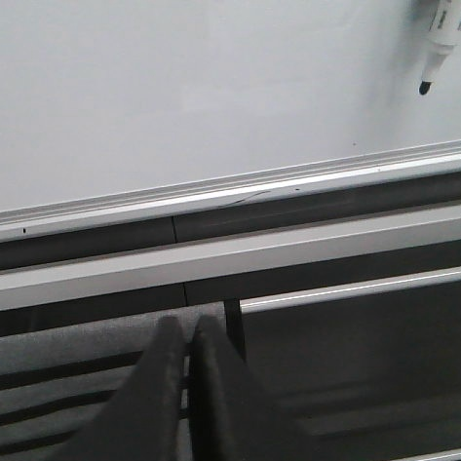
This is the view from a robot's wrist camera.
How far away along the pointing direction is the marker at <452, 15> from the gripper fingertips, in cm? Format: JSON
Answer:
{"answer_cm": 13.6}
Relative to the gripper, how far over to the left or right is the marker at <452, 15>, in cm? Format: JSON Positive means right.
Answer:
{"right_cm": 12.1}
